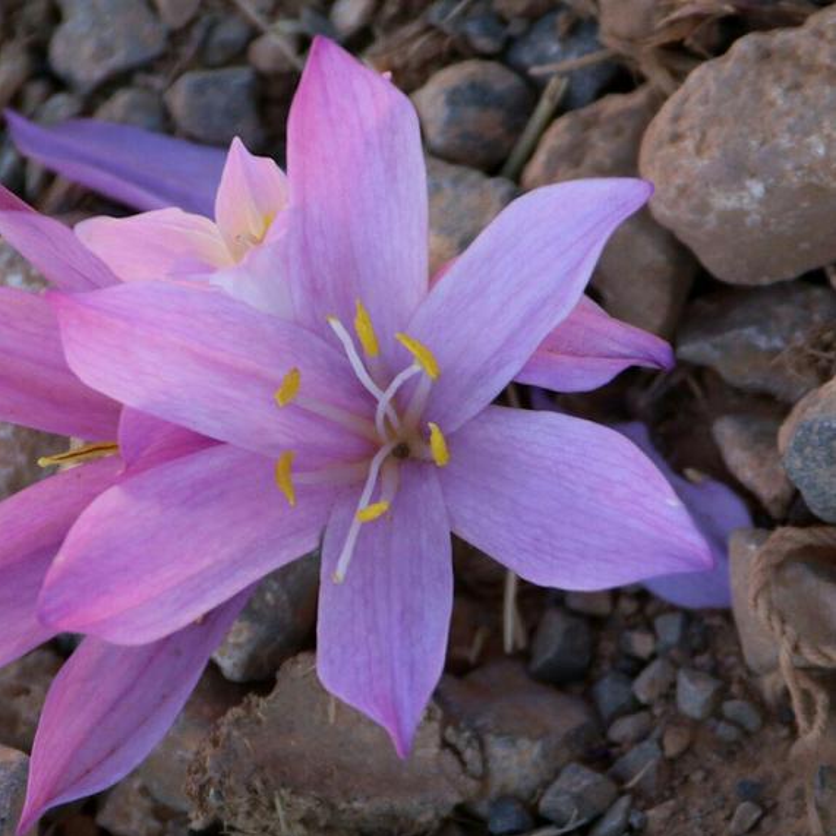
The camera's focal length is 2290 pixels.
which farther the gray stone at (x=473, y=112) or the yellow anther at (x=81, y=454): gray stone
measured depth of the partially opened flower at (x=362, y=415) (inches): 8
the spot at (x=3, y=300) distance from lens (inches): 8
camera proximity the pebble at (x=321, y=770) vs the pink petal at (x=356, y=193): pink petal
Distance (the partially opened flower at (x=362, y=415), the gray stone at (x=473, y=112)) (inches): 3
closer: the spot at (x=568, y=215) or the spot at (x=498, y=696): spot at (x=568, y=215)
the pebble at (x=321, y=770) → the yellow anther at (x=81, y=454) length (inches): 2
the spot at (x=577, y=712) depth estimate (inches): 9
